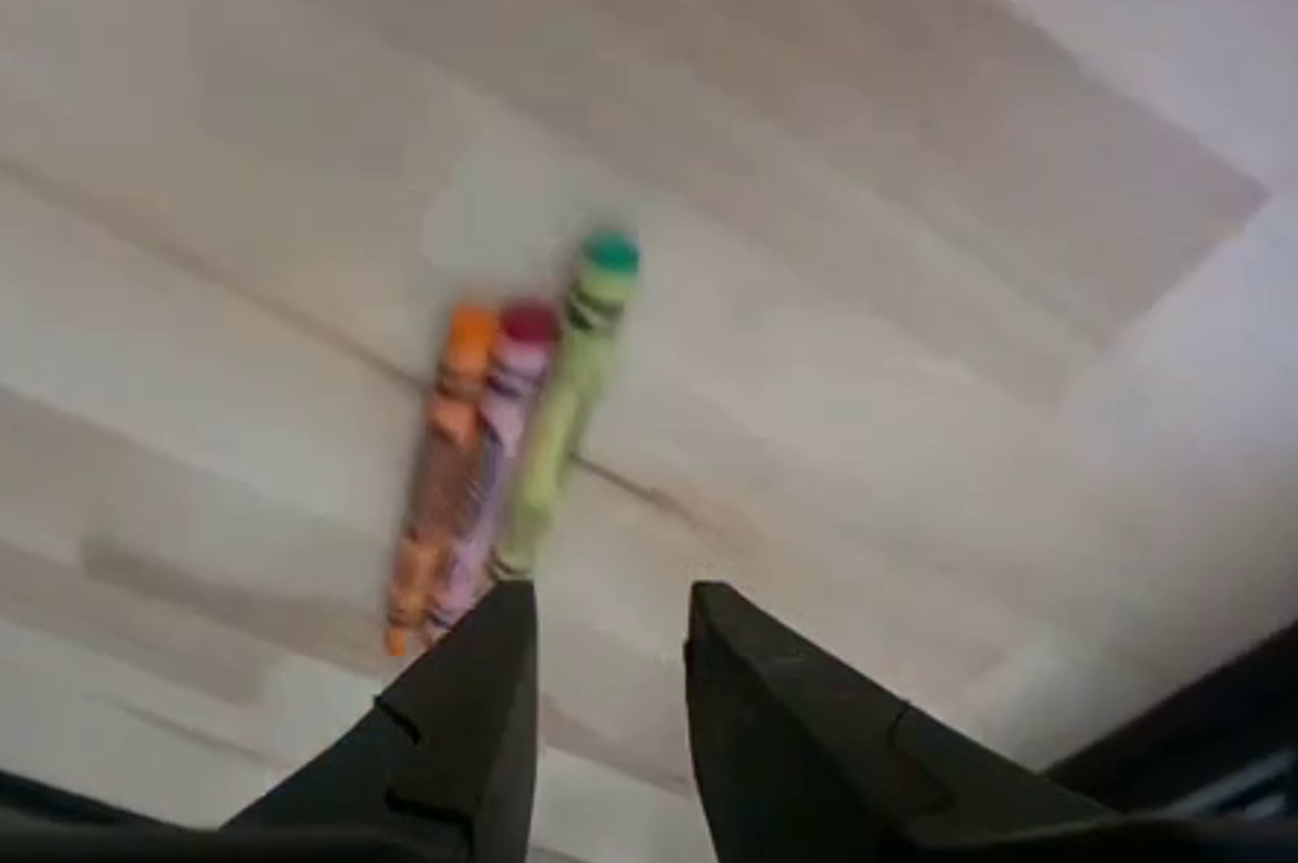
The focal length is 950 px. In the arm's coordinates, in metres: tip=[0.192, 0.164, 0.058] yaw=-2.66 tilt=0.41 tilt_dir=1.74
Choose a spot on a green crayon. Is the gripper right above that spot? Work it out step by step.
Green crayon: pixel (599, 293)
Spot straight below the gripper: (657, 331)
Offset right in the picture ≈ -0.009 m
Offset up in the picture ≈ 0.009 m
Picture right, in the arm's axes = (cos(yaw), sin(yaw)) = (cos(-2.66), sin(-2.66)) = (-0.886, -0.463)
Picture up, in the arm's axes = (-sin(yaw), cos(yaw)) = (0.463, -0.886)
Move = offset right × picture right + offset up × picture up = -0.009 × (-0.886, -0.463) + 0.009 × (0.463, -0.886) = (0.012, -0.004) m
New position = tip + move = (0.192, 0.164) + (0.012, -0.004) = (0.204, 0.160) m
Length of the move = √(0.012² + (-0.004)²) = 0.013 m
Lined up (within 0.02 m)? 0.013 < 0.02, so yes
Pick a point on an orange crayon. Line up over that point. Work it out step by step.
Orange crayon: pixel (450, 432)
Spot straight below the gripper: (657, 331)
Offset right in the picture ≈ -0.033 m
Offset up in the picture ≈ -0.018 m
Picture right, in the arm's axes = (cos(yaw), sin(yaw)) = (cos(-2.66), sin(-2.66)) = (-0.886, -0.463)
Picture up, in the arm's axes = (-sin(yaw), cos(yaw)) = (0.463, -0.886)
Move = offset right × picture right + offset up × picture up = -0.033 × (-0.886, -0.463) + (-0.018) × (0.463, -0.886) = (0.021, 0.031) m
New position = tip + move = (0.192, 0.164) + (0.021, 0.031) = (0.213, 0.195) m
Length of the move = √(0.021² + 0.031²) = 0.037 m
Lined up already (within 0.02 m)? 0.037 ≥ 0.02, so no
